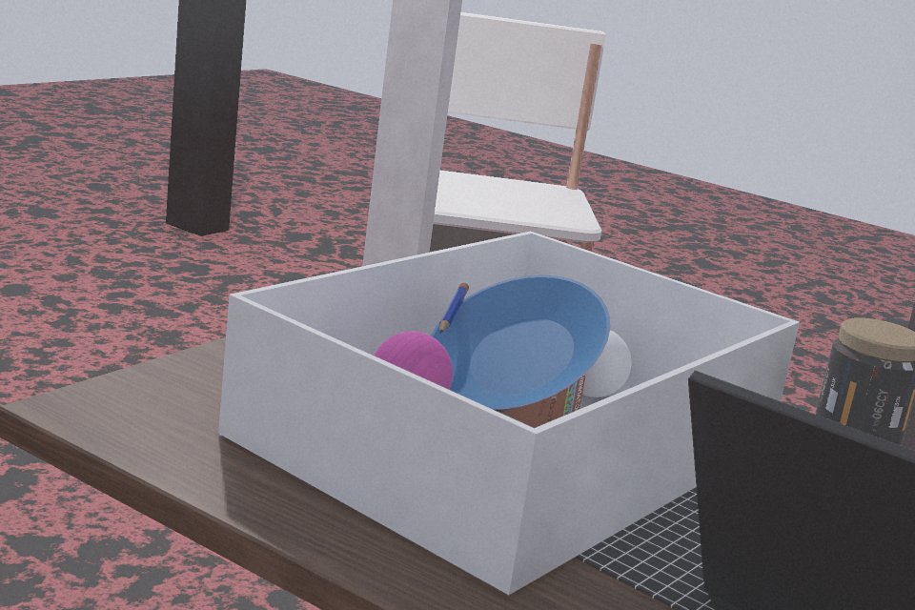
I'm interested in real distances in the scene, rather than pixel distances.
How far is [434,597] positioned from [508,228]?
1.924m

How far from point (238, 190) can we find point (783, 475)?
12.706ft

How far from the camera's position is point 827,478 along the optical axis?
0.692 metres

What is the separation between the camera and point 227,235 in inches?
152.77

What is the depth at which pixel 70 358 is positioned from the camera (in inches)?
110.84

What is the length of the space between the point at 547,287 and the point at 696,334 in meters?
0.158

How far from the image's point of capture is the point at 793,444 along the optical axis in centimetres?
69.2

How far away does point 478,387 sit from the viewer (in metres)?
1.049

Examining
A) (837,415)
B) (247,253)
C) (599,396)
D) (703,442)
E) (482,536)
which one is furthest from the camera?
(247,253)

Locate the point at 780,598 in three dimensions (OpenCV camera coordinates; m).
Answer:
(0.210, 0.191, 0.799)

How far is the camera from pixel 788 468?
70.8cm

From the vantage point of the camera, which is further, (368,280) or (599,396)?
(599,396)

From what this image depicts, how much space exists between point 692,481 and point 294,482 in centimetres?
32.7

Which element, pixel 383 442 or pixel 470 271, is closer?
pixel 383 442

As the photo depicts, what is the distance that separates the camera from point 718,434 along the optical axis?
2.390 feet

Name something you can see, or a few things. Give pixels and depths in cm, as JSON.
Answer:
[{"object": "pencil", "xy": [454, 307], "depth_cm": 108.8}, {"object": "jar", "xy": [870, 378], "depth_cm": 104.7}]

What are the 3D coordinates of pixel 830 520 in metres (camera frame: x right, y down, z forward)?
(0.217, 0.126, 0.715)

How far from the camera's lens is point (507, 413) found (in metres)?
1.028
